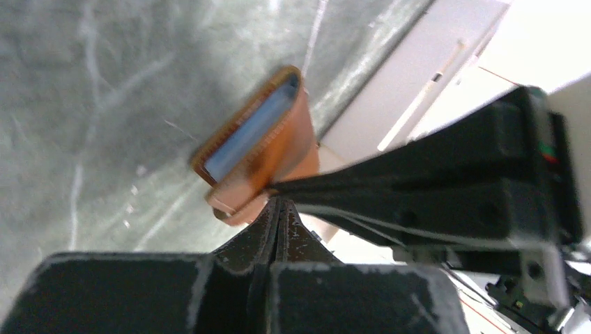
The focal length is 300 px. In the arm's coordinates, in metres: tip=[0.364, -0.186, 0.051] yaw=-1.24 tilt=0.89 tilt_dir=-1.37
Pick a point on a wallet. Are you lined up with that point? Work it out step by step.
Wallet: pixel (259, 152)
Going straight down, the gripper lands at: (250, 179)
Error right in the picture ≈ 0.008 m
Error up in the picture ≈ 0.016 m
Picture right, in the arm's axes = (cos(yaw), sin(yaw)) = (cos(-1.24), sin(-1.24)) = (0.325, -0.946)
Picture up, in the arm's axes = (-sin(yaw), cos(yaw)) = (0.946, 0.325)
Move = error right × picture right + error up × picture up = 0.008 × (0.325, -0.946) + 0.016 × (0.946, 0.325) = (0.018, -0.002) m
Target = tip + move = (0.364, -0.186) + (0.018, -0.002) = (0.382, -0.188) m
Distance to move = √(0.018² + (-0.002)²) = 0.018 m
Lined up (within 0.02 m)? 0.018 < 0.02, so yes
